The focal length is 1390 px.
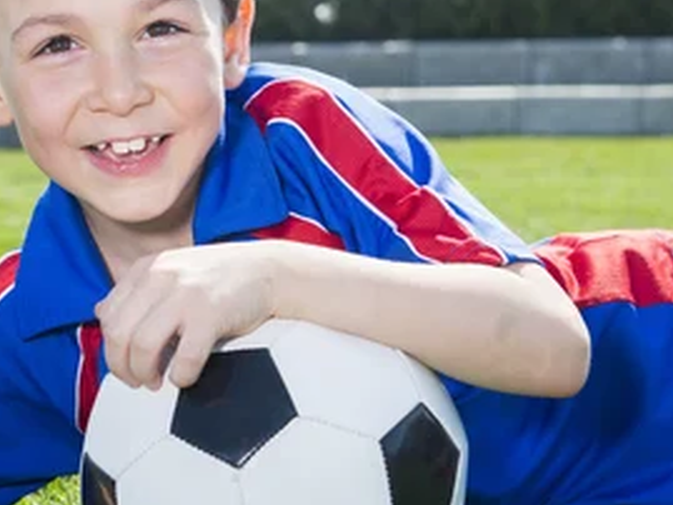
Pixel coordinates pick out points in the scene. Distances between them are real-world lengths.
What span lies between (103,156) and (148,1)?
24 centimetres

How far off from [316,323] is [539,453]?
2.02 ft

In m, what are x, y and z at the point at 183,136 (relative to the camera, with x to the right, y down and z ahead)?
(-0.23, -0.17, 2.04)

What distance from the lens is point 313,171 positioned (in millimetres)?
2119

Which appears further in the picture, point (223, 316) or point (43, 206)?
point (43, 206)

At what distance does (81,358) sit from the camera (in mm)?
2172

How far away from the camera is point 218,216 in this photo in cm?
206

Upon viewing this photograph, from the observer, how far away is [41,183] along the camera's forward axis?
9.40 meters

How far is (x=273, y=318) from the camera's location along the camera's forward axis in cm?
186

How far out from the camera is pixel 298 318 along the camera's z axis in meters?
1.85

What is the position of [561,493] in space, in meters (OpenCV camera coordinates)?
(0.38, 0.41, 2.38)

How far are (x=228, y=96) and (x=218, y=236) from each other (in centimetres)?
32

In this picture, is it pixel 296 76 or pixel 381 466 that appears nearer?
pixel 381 466

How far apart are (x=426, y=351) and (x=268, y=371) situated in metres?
0.22

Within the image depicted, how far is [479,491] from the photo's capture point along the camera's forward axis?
2.30 meters

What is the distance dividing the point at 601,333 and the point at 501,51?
53.4 feet

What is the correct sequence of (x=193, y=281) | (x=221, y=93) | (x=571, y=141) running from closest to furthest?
(x=193, y=281) → (x=221, y=93) → (x=571, y=141)

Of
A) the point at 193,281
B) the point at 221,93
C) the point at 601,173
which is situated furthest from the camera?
the point at 601,173

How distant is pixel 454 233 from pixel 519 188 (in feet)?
22.8

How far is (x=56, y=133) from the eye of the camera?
2.04 meters

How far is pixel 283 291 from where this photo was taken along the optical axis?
5.96ft

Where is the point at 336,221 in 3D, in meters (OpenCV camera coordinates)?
(0.00, -0.05, 2.10)

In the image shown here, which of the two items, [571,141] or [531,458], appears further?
[571,141]
